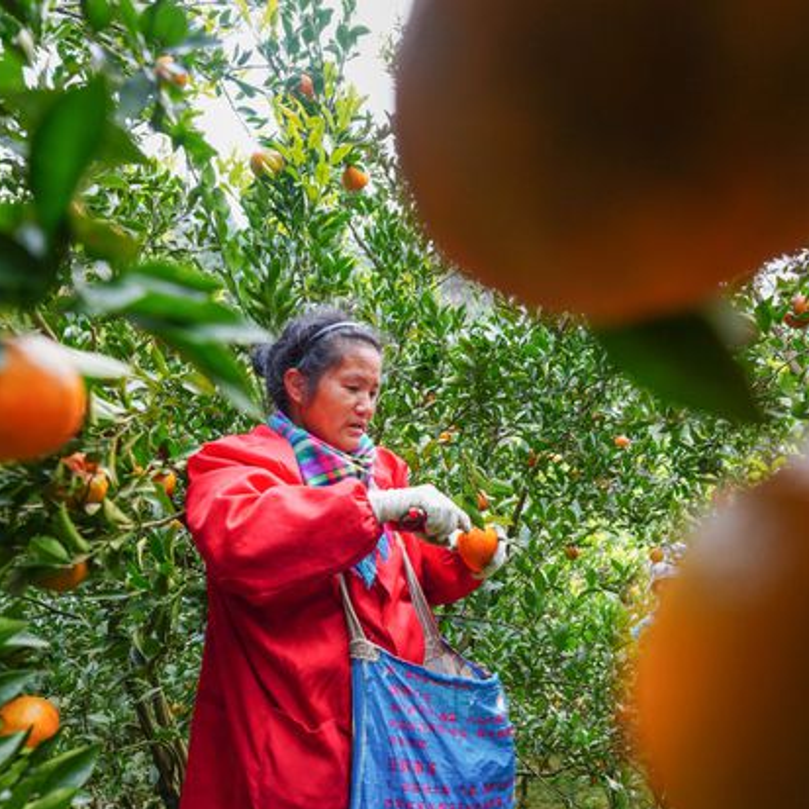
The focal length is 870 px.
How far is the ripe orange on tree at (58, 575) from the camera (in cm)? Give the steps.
Opposite edges: (35, 584), (89, 571)
Actual span: about 4.7 cm
Apparent span = sqrt((89 - 35)^2 + (584 - 571)^2) = 56 px
Distance = focal length * actual span / apparent span = 870 * 4.7 / 56 = 73.0 cm
